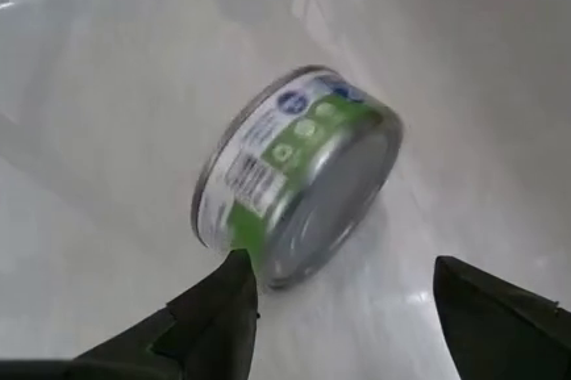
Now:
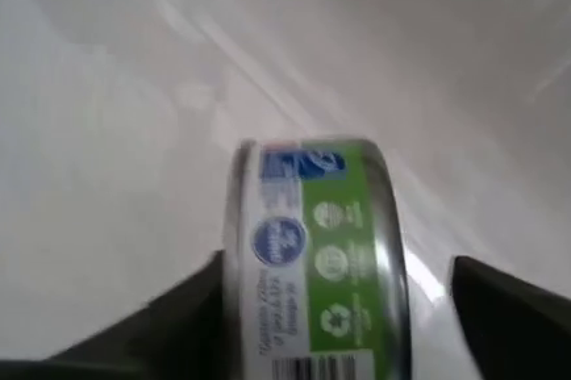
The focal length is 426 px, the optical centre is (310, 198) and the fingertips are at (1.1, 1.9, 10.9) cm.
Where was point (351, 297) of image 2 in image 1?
[298, 148]
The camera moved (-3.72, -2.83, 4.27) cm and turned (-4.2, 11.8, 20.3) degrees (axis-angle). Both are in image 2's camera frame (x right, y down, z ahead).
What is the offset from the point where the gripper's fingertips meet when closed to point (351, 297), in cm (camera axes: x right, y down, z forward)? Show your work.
Match in image 1: (298, 148)
Lens distortion: small
With the camera's turn undone = (298, 148) rotated by (4.2, -11.8, -20.3) degrees = (186, 138)
Disparity in x = 186 - 351 = -165 px
Pixels from centre = 186 - 310 = -124 px
Depth = (focal length * move right - pixels from centre * move ahead) / disparity = (426 * (-3.72) - (-124) * 4.27) / (-165) = (-1584.72 - (-529.48)) / (-165) = -1055.24 / (-165) = 6.4 cm
Right of the camera = (x - centre x) * depth / focal length = (351 - 310) * 6.4 / 426 = 0.6 cm
Down from the camera = (y - centre y) * depth / focal length = (297 - 198) * 6.4 / 426 = 1.5 cm
From the fingertips = (right, down, depth) - fingertips = (0.6, 1.5, 6.4) - (1.1, 1.9, 10.9) = (-0.5, -0.4, -4.5) cm
Is that point where the fingertips would close? no
